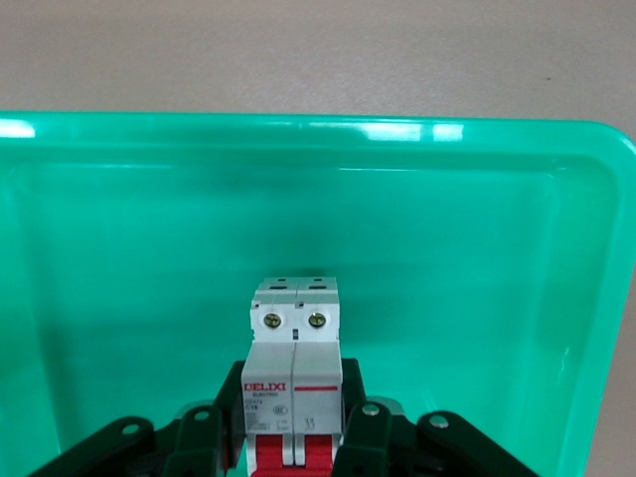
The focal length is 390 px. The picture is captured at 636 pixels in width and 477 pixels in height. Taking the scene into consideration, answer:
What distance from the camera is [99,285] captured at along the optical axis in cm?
21.0

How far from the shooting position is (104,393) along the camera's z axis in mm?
227

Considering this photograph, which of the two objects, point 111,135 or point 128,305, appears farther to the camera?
point 128,305

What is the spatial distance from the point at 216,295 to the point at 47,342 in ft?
0.337

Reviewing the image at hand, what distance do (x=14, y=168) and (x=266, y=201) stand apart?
0.124m

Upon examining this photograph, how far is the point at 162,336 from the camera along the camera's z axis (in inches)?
8.58

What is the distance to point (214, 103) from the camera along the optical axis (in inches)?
7.39

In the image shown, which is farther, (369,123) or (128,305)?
(128,305)

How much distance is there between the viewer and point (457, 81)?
0.186 m

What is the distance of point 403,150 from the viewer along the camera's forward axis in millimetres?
173

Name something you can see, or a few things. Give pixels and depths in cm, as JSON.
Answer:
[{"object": "green tray", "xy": [119, 134], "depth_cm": 16.6}, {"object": "circuit breaker", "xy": [294, 382], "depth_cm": 13.6}]

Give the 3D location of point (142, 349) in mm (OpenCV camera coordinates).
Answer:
(-102, 63, 220)

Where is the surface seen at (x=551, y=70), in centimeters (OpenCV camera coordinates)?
(11.2, -8.3, 18.5)

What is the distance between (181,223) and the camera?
0.660ft

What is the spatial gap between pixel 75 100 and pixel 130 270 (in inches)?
3.51

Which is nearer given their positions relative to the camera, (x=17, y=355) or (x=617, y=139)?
(x=617, y=139)

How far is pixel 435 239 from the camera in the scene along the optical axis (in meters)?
0.205

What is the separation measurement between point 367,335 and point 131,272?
135mm
